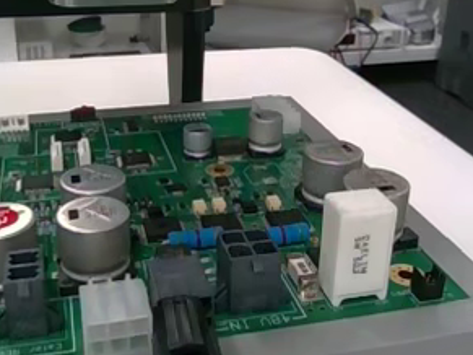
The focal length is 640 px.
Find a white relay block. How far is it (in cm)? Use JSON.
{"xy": [358, 243], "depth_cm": 14.1}
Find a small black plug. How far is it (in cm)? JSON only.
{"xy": [184, 350], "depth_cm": 11.8}
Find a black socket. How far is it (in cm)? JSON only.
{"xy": [177, 272], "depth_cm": 13.9}
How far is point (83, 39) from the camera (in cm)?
290.5
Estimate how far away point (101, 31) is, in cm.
293.5
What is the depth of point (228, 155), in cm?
22.4
